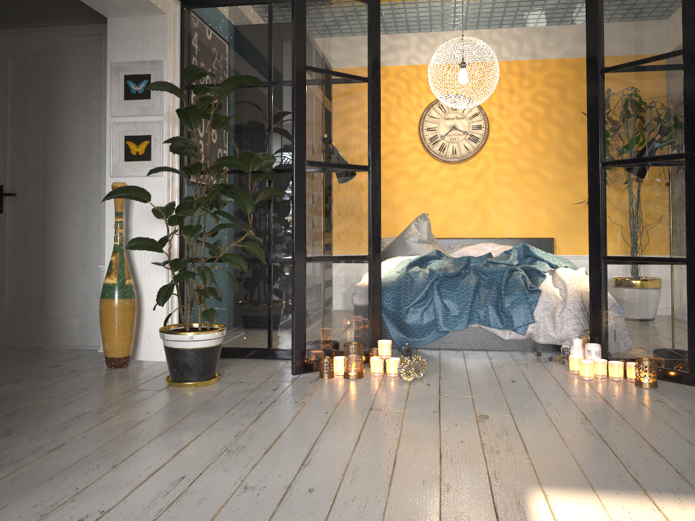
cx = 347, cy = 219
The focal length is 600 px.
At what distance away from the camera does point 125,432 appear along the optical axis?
2428 mm

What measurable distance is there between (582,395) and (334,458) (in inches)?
58.3

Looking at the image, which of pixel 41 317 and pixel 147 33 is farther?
pixel 41 317

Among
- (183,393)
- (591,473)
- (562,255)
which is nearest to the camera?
(591,473)

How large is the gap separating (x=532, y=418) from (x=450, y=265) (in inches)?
73.1

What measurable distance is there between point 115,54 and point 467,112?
3.65 meters

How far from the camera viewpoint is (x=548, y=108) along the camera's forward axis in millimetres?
6219

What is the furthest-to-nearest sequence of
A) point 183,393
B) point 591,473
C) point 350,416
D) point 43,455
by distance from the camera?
1. point 183,393
2. point 350,416
3. point 43,455
4. point 591,473

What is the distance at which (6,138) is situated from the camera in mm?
4426

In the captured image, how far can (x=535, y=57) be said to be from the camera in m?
6.25

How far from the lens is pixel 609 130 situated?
3515mm

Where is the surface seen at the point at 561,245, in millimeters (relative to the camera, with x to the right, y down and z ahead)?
(2197, 264, 6162)

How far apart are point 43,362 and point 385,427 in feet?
8.02

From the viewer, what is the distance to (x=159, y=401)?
289cm

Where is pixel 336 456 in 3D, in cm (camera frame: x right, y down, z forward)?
(-4, 85, 216)

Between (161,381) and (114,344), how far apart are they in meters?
0.49

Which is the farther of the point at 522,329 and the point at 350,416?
the point at 522,329

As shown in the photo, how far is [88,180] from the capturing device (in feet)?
14.2

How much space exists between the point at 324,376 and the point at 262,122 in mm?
1668

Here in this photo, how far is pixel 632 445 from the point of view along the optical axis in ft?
7.44

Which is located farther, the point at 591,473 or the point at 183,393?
the point at 183,393

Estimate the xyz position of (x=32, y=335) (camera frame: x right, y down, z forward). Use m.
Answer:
(-2.28, 0.84, 4.35)

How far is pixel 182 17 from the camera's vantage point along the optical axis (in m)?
4.01
